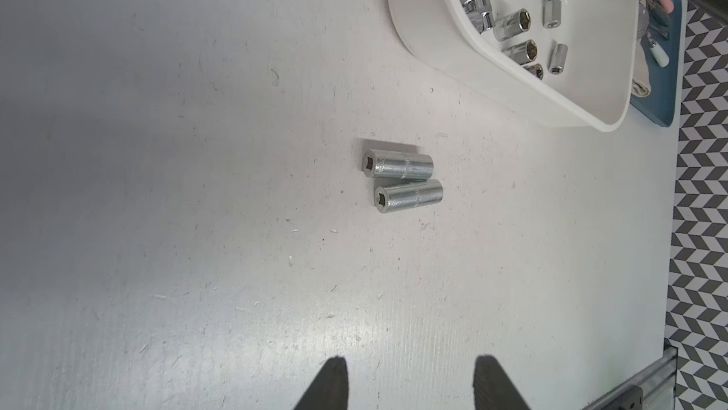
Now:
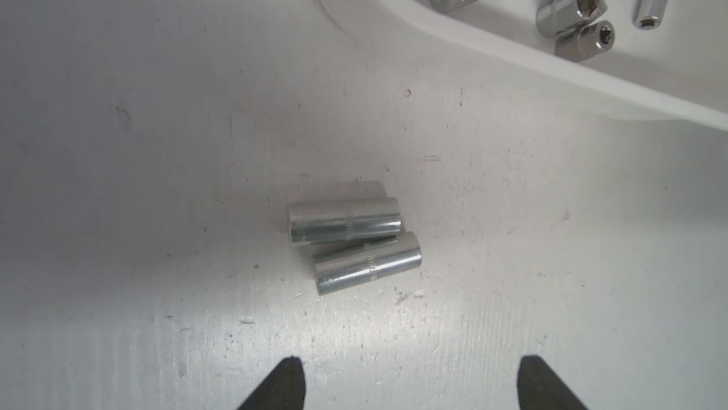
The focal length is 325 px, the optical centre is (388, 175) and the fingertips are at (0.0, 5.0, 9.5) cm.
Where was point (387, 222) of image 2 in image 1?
[425, 168]
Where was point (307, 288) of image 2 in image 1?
[370, 212]
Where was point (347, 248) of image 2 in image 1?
[400, 184]
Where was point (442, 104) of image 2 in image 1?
[449, 101]
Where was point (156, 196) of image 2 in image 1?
[287, 134]
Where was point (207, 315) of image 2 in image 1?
[310, 223]
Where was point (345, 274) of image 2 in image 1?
[400, 200]
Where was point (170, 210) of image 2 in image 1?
[295, 145]
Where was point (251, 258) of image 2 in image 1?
[339, 185]
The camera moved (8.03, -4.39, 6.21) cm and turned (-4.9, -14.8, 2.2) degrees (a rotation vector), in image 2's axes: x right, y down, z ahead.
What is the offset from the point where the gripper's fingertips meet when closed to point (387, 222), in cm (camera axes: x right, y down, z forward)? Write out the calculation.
Same point in image 1: (425, 168)
Lens distortion: small
Without the rotation = (425, 168) rotated by (4.9, 14.8, -2.2) degrees = (514, 135)
Parallax in x = 514 - 387 = 127 px
Pixels from centre = 514 - 388 = 126 px
Depth = (focal length * move right - pixels from centre * move ahead) / parallax = (325 * 8.03 - 126 * 6.21) / 127 = (2609.75 - 782.46) / 127 = 1827.29 / 127 = 14.4 cm
Right of the camera ~ 0.0 cm
Down from the camera ~ 1.9 cm
From the fingertips = (right, down, depth) - fingertips = (0.0, 1.9, 14.4) - (0.0, 5.0, 9.5) = (0.0, -3.1, 4.9) cm
If I closed now, would that point be between the fingertips? no
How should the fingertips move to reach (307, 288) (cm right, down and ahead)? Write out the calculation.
Same point in image 1: (370, 212)
Lens distortion: small
Without the rotation = (370, 212) rotated by (4.9, 14.8, -2.2) degrees = (456, 183)
Parallax in x = 456 - 307 = 149 px
Pixels from centre = 456 - 388 = 68 px
Depth = (focal length * move right - pixels from centre * move ahead) / parallax = (325 * 8.03 - 68 * 6.21) / 149 = (2609.75 - 422.28) / 149 = 2187.47 / 149 = 14.7 cm
Right of the camera ~ -3.7 cm
Down from the camera ~ 4.8 cm
From the fingertips = (right, down, depth) - fingertips = (-3.7, 4.8, 14.7) - (0.0, 5.0, 9.5) = (-3.7, -0.2, 5.2) cm
If I closed now, would that point be between the fingertips? no
